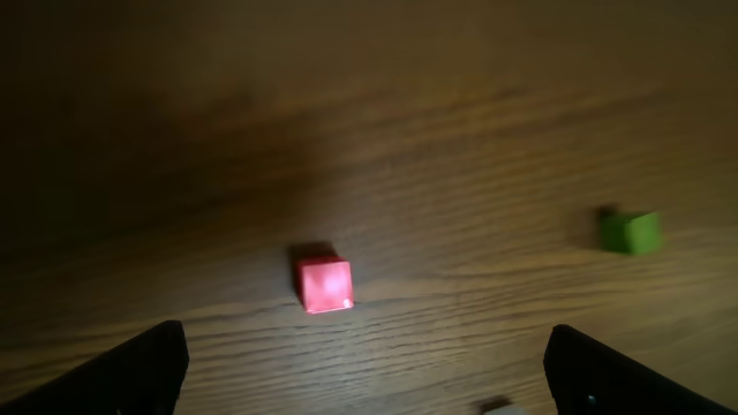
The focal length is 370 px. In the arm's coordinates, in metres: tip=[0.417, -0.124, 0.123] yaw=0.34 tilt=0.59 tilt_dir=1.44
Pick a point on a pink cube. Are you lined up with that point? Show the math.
Pink cube: pixel (323, 284)
Where the gripper would land: (307, 284)
Offset right in the image ≈ 0.009 m
Offset up in the image ≈ 0.001 m
Image right, in the arm's axes = (cos(yaw), sin(yaw)) = (cos(0.34), sin(0.34)) = (0.943, 0.333)
Image up, in the arm's axes = (-sin(yaw), cos(yaw)) = (-0.333, 0.943)
Move = offset right · image right + offset up · image up = 0.009 · (0.943, 0.333) + 0.001 · (-0.333, 0.943) = (0.008, 0.004) m
Target = tip + move = (0.417, -0.124) + (0.008, 0.004) = (0.425, -0.120) m
Length of the move = √(0.008² + 0.004²) = 0.009 m
Lined up (within 0.02 m)? 0.009 < 0.02, so yes
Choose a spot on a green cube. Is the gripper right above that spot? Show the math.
Green cube: pixel (629, 231)
Where the gripper would land: (307, 284)
Offset right in the image ≈ 0.228 m
Offset up in the image ≈ 0.036 m
Image right, in the arm's axes = (cos(yaw), sin(yaw)) = (cos(0.34), sin(0.34)) = (0.943, 0.333)
Image up, in the arm's axes = (-sin(yaw), cos(yaw)) = (-0.333, 0.943)
Move = offset right · image right + offset up · image up = 0.228 · (0.943, 0.333) + 0.036 · (-0.333, 0.943) = (0.203, 0.110) m
Target = tip + move = (0.417, -0.124) + (0.203, 0.110) = (0.620, -0.014) m
Length of the move = √(0.203² + 0.110²) = 0.231 m
Lined up (within 0.02 m)? 0.231 ≥ 0.02, so no
